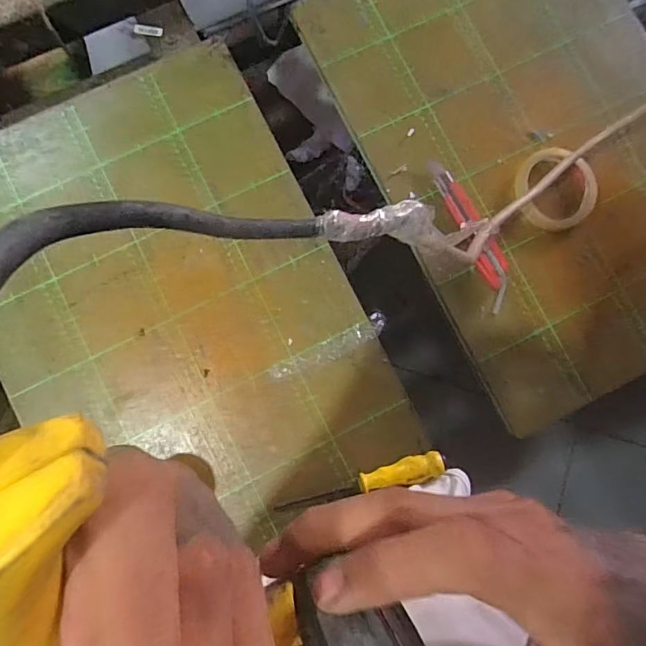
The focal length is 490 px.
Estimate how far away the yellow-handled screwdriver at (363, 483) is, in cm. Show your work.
Edge pixels: (274, 505), (446, 467)
Real span parallel to the image plane ≈ 19.3 cm
Span in the image = √((446 - 274)² + (505 - 467)²) = 176 px
Depth = focal length × real span / span in the image = 490 × 19.3 / 176 = 53.7 cm
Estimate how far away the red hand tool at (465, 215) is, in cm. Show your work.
Edge pixels: (432, 162), (499, 311)
Real span parallel to the image plane ≈ 19.3 cm
Span in the image = √((499 - 432)² + (311 - 162)²) = 163 px
Depth = focal length × real span / span in the image = 490 × 19.3 / 163 = 58.0 cm
